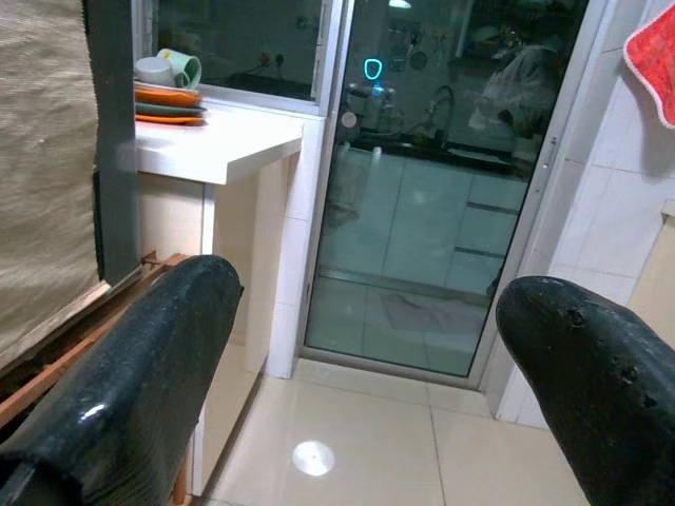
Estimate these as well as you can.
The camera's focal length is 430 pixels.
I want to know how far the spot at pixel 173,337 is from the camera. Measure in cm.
6.8 cm
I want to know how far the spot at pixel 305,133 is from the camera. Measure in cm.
104.6 cm
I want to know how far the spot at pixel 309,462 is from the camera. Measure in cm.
101.5 cm
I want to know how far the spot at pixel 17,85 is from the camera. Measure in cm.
31.8 cm
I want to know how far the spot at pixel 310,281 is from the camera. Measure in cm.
125.1 cm
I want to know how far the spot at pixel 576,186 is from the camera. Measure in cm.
101.0 cm
